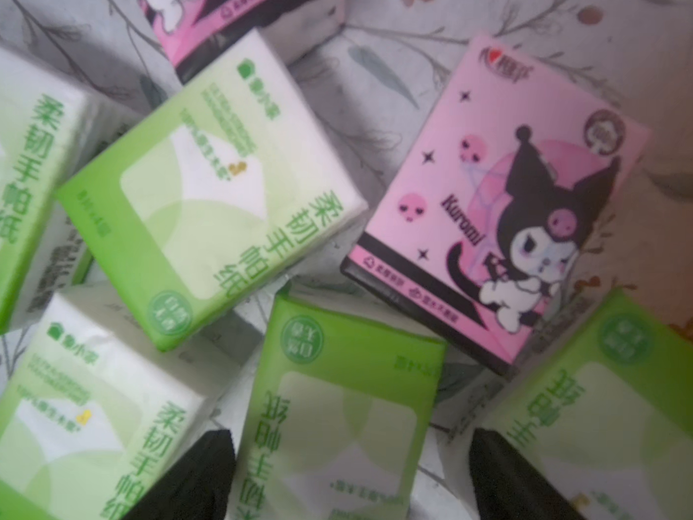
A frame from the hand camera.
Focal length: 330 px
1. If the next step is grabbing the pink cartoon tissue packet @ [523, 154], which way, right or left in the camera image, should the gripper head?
right
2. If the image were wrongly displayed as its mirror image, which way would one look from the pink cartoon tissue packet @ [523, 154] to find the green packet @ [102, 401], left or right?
right
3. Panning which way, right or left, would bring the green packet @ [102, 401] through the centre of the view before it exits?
left
